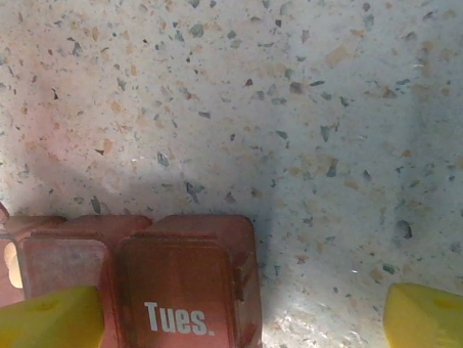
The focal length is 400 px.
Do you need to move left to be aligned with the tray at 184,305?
Yep.
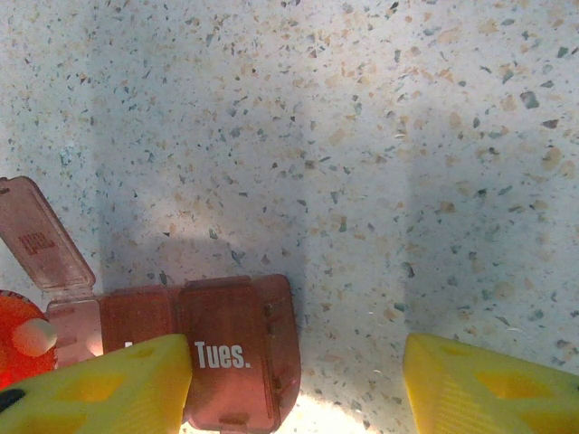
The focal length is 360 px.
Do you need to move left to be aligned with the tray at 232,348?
Yep.
